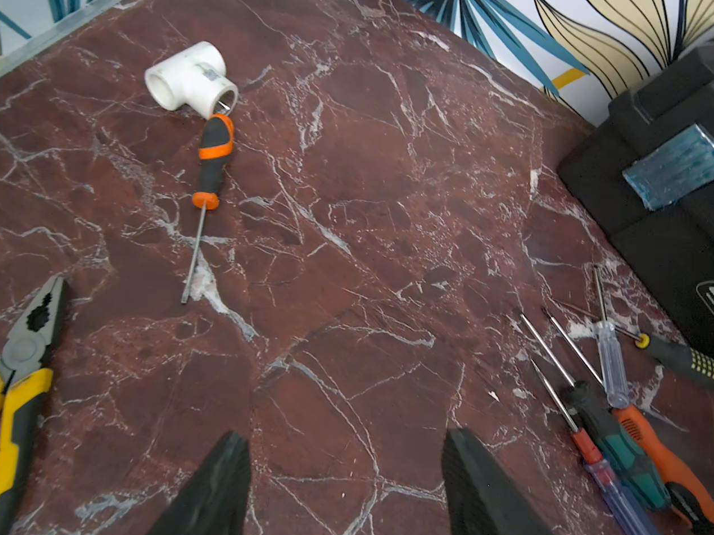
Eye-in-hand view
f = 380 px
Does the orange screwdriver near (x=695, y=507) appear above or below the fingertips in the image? The orange screwdriver near (x=695, y=507) appears below the fingertips in the image.
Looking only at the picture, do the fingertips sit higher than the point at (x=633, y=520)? Yes.
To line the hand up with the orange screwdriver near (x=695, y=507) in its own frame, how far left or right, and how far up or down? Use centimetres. Move 28 cm right and 23 cm down.
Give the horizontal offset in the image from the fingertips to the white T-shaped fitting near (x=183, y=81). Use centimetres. From here, 14 cm left.
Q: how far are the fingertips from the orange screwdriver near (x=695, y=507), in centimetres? About 38 cm.
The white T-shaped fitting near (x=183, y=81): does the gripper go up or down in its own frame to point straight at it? Go up.
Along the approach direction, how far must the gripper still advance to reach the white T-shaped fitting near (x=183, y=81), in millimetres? About 274 mm, forward only.
